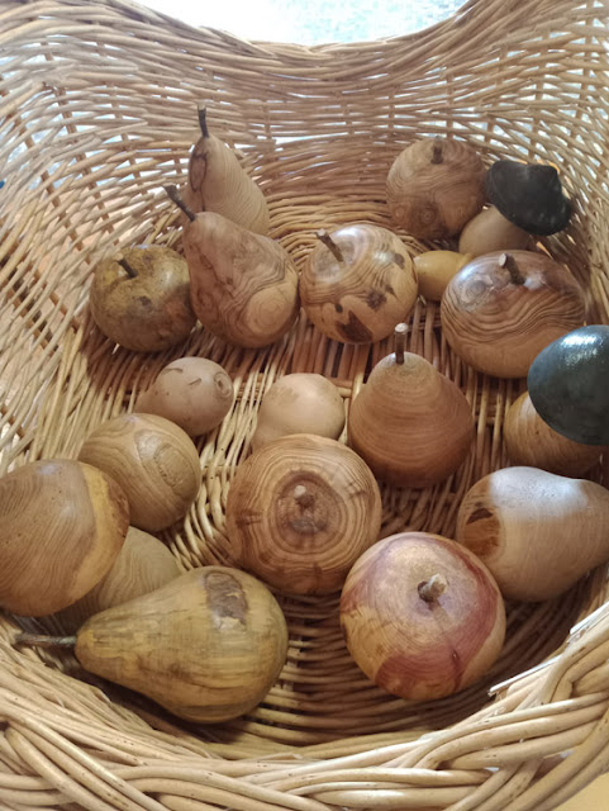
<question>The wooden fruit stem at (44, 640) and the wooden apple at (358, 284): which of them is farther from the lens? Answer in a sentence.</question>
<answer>Of the wooden fruit stem at (44, 640) and the wooden apple at (358, 284), the one sitting further away is the wooden apple.</answer>
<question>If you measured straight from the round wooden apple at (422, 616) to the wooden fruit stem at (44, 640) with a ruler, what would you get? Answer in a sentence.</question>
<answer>The actual distance between the round wooden apple at (422, 616) and the wooden fruit stem at (44, 640) is close to 16.9 cm.</answer>
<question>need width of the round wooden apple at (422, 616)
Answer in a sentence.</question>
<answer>Edge to edge, the round wooden apple at (422, 616) spans 7.3 cm.</answer>
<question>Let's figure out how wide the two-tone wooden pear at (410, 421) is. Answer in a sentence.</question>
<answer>To grasp the two-tone wooden pear at (410, 421), the gripper must open about 7.9 cm.</answer>
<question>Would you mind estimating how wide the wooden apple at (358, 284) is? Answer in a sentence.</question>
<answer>To grasp the wooden apple at (358, 284), the gripper must open about 6.7 cm.</answer>
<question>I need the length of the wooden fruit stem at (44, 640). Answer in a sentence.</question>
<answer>The true length of the wooden fruit stem at (44, 640), not its pixel size, is 2.7 cm.</answer>
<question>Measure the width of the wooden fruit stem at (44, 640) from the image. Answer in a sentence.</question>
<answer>The wooden fruit stem at (44, 640) measures 0.6 cm across.</answer>
